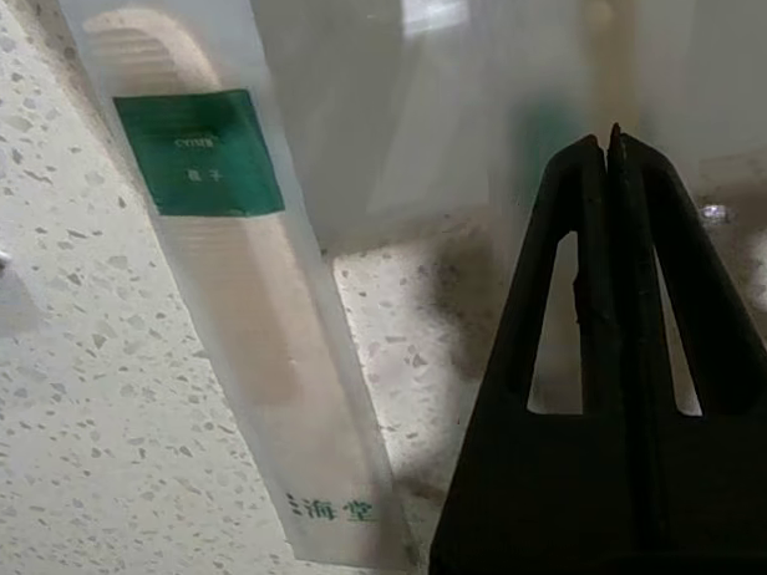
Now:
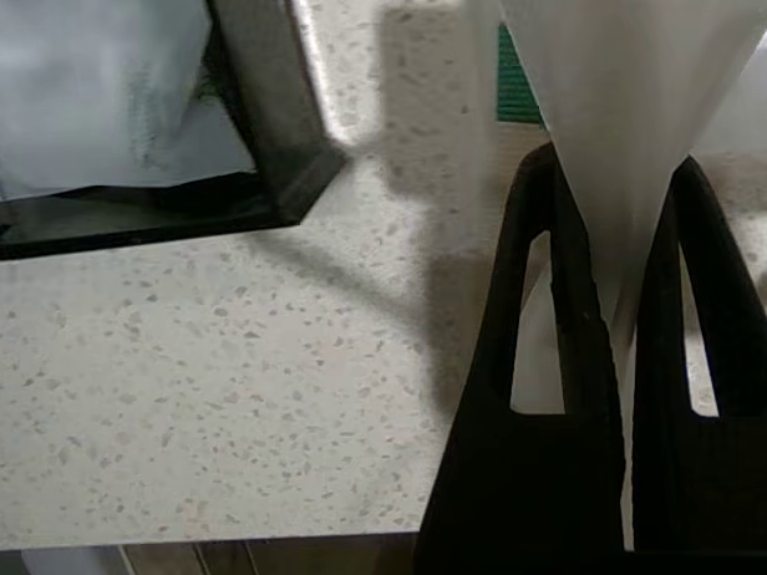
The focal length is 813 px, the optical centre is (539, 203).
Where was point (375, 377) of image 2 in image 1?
[154, 480]
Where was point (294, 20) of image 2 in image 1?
out of view
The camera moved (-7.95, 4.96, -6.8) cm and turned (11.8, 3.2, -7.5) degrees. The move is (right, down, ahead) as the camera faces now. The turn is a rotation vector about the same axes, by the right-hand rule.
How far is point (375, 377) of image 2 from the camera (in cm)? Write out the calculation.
Same point in image 1: (154, 480)
Lens distortion: small
Corrected for the turn = (154, 480) rotated by (-11.8, -3.2, 7.5) degrees = (8, 631)
Parallax in x = 8 - 375 = -367 px
Pixels from centre = 8 - 539 = -531 px
Depth = (focal length · move right - pixels from centre · move ahead) / parallax = (813 · (-7.95) - (-531) · (-6.8)) / (-367) = (-6463.35 - 3610.8) / (-367) = -10074.15 / (-367) = 27.4 cm
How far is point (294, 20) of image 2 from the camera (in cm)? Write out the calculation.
Same point in image 1: out of view, so can't triangulate
Depth by eye ≈ 22.9 cm
